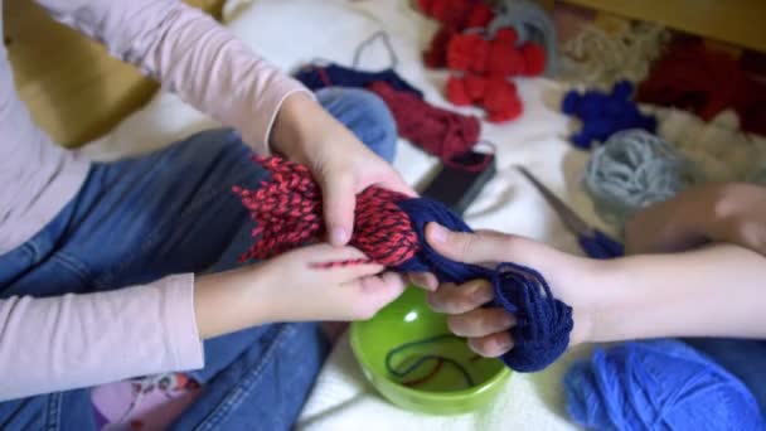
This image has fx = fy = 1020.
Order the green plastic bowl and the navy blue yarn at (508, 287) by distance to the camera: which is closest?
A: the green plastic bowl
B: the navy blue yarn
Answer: B
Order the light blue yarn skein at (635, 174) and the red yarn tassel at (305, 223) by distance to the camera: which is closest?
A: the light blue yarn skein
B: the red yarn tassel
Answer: B
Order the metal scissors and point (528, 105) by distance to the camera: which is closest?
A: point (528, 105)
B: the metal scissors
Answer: B
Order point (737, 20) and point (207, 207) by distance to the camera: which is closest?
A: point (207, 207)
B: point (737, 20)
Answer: A
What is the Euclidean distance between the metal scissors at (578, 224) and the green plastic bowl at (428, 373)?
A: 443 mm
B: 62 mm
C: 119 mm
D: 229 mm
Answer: D
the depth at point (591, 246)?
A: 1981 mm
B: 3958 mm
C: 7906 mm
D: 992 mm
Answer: D
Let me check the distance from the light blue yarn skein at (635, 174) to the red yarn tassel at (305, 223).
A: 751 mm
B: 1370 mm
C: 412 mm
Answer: C
